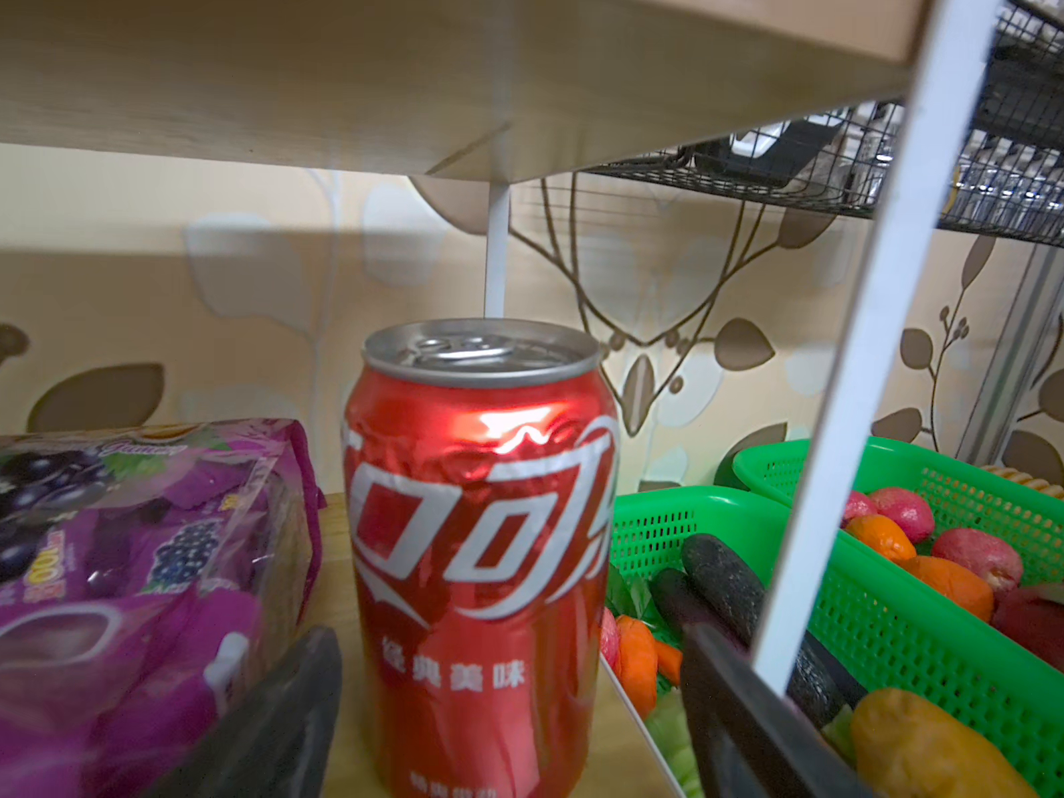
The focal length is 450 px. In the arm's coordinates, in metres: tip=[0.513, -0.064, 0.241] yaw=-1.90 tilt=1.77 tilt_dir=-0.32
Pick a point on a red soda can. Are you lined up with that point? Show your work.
Red soda can: at (475, 552)
Where the gripper would land if it went straight down: (509, 655)
Offset right in the image ≈ -0.007 m
Offset up in the image ≈ -0.004 m
Image right, in the arm's axes = (cos(yaw), sin(yaw)) = (cos(-1.90), sin(-1.90)) = (-0.323, -0.946)
Image up, in the arm's axes = (-sin(yaw), cos(yaw)) = (0.946, -0.323)
Move = offset right × image right + offset up × image up = -0.007 × (-0.323, -0.946) + (-0.004) × (0.946, -0.323) = (-0.002, 0.008) m
Goal = tip + move = (0.513, -0.064) + (-0.002, 0.008) = (0.511, -0.056) m
Length of the move = √((-0.002)² + 0.008²) = 0.008 m
Lined up (within 0.02 m)? 0.008 < 0.02, so yes
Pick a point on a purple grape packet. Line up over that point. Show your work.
Purple grape packet: at (47, 552)
Where the gripper would land if it went straight down: (509, 655)
Offset right in the image ≈ -0.115 m
Offset up in the image ≈ 0.022 m
Image right, in the arm's axes = (cos(yaw), sin(yaw)) = (cos(-1.90), sin(-1.90)) = (-0.323, -0.946)
Image up, in the arm's axes = (-sin(yaw), cos(yaw)) = (0.946, -0.323)
Move = offset right × image right + offset up × image up = -0.115 × (-0.323, -0.946) + 0.022 × (0.946, -0.323) = (0.058, 0.102) m
Goal = tip + move = (0.513, -0.064) + (0.058, 0.102) = (0.571, 0.038) m
Length of the move = √(0.058² + 0.102²) = 0.117 m
Lined up before the move (within 0.02 m)? 0.117 ≥ 0.02, so no
